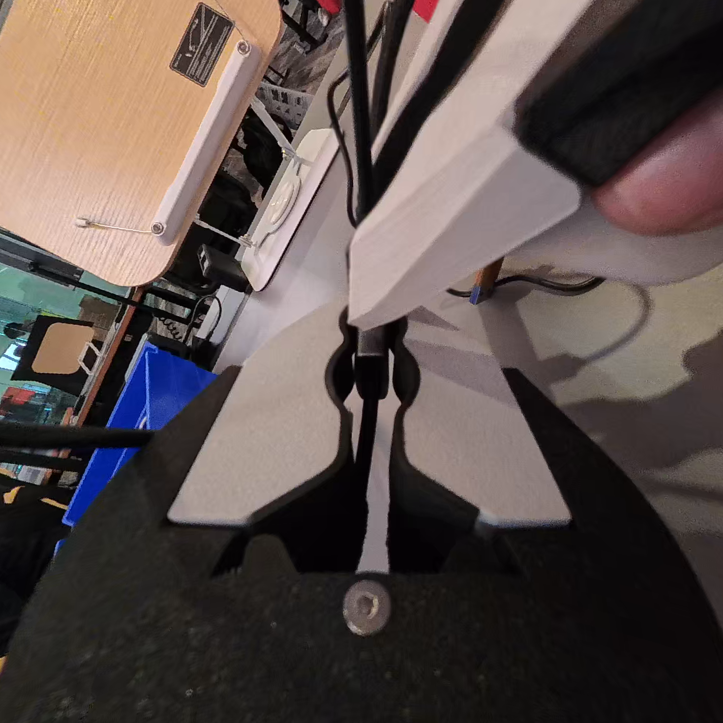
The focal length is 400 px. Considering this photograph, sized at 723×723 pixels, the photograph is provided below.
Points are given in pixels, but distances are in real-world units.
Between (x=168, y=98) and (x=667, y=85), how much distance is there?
0.478 m

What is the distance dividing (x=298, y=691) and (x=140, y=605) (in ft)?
0.082

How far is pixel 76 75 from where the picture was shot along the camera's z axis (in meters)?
0.380

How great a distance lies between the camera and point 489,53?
46 mm

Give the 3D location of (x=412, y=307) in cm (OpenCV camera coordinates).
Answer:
(1.1, -1.2, 8.1)

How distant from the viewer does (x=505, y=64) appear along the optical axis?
0.138ft

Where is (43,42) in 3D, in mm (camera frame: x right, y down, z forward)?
(-311, -315, 375)

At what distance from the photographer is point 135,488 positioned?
71 mm

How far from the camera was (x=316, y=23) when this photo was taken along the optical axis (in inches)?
159.76

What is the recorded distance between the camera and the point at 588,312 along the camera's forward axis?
160mm

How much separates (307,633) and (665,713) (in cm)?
3.9

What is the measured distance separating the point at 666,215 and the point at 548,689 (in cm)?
5.5

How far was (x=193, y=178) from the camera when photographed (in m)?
0.381

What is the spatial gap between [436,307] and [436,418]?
162 millimetres

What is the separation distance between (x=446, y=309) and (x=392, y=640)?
195 millimetres

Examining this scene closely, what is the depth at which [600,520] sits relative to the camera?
6.4 cm

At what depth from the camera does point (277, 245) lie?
499mm

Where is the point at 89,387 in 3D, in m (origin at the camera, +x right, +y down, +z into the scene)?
(-1.598, 0.131, 2.412)
